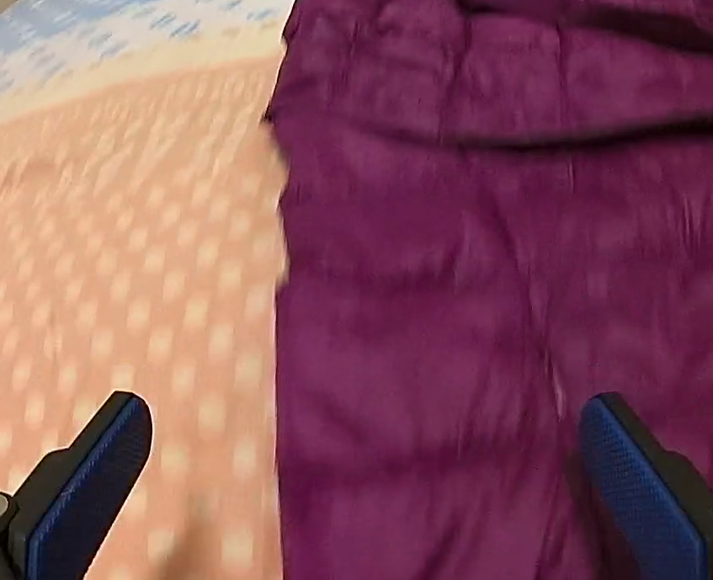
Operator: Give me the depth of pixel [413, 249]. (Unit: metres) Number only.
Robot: 0.180
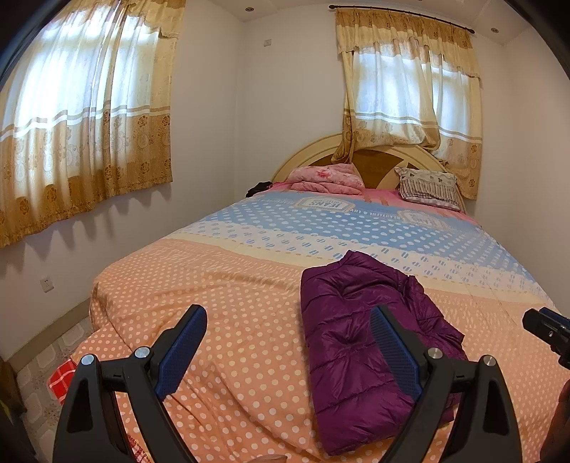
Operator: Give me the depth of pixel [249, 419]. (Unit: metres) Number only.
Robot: 0.226
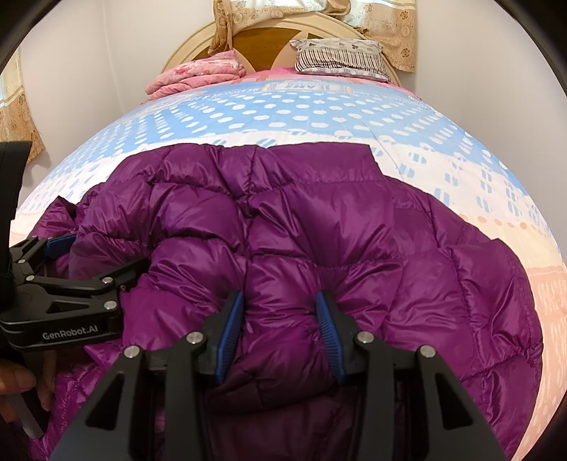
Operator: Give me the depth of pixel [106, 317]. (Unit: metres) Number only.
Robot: 0.083
